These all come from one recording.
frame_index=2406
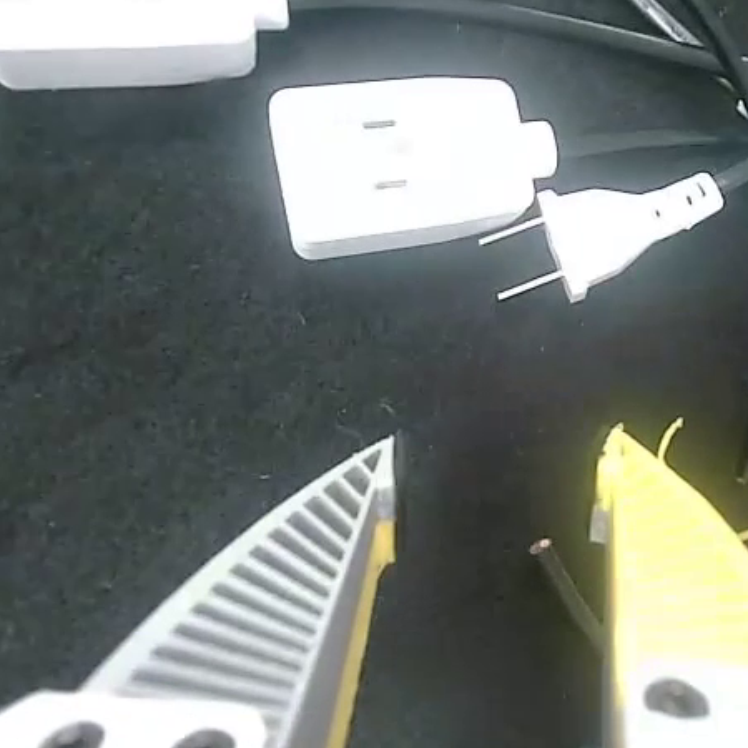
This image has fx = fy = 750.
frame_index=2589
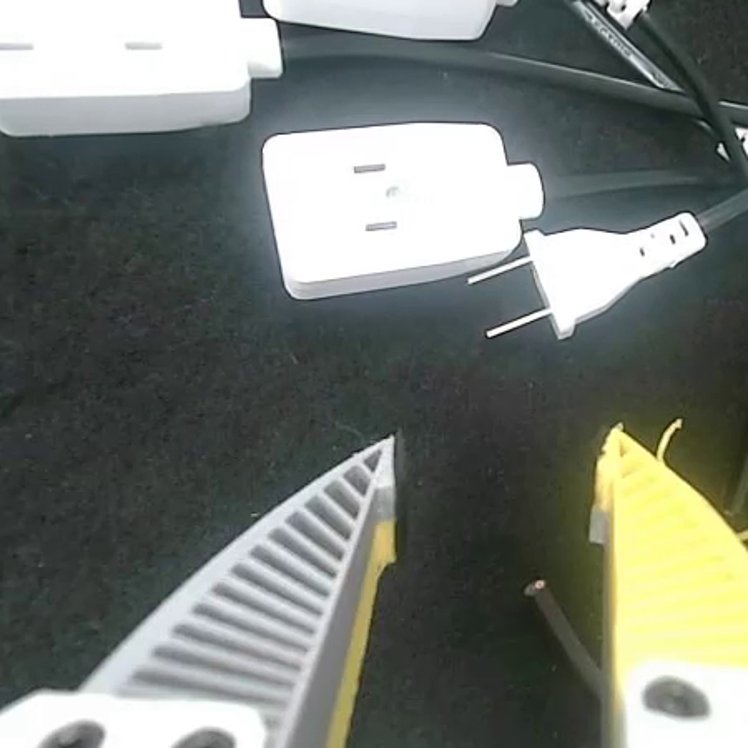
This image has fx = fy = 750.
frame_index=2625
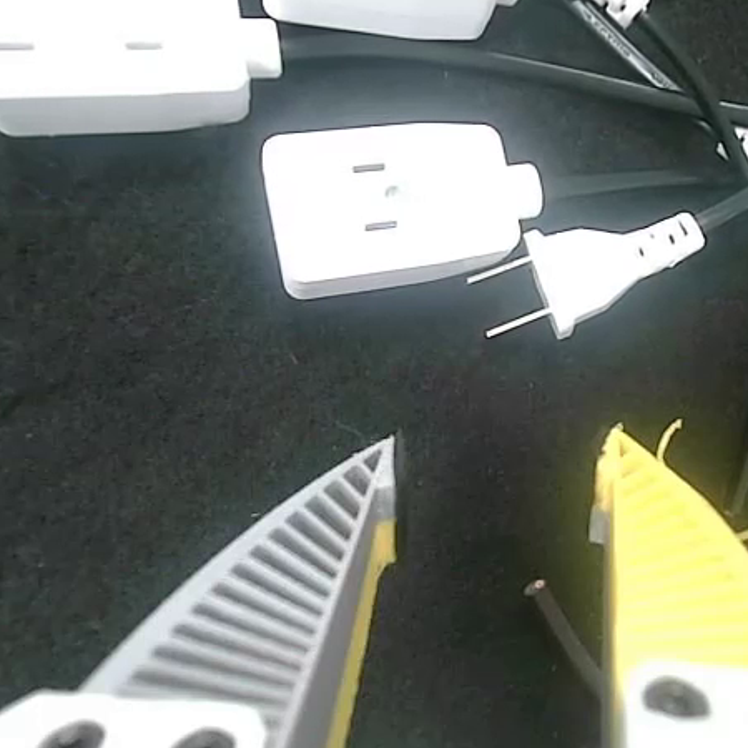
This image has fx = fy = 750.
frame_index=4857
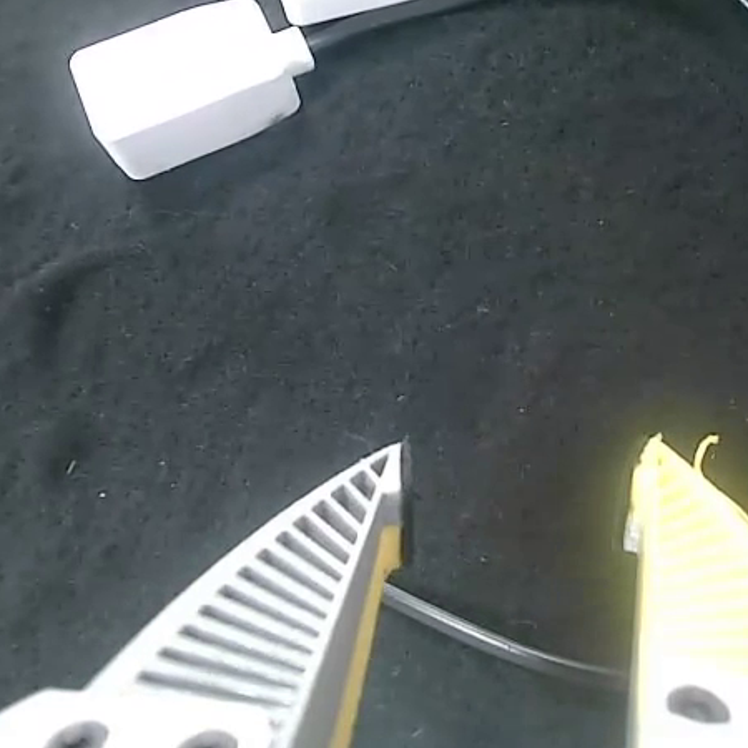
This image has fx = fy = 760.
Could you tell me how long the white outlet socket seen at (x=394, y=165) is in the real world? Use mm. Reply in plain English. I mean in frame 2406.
56 mm, roughly.
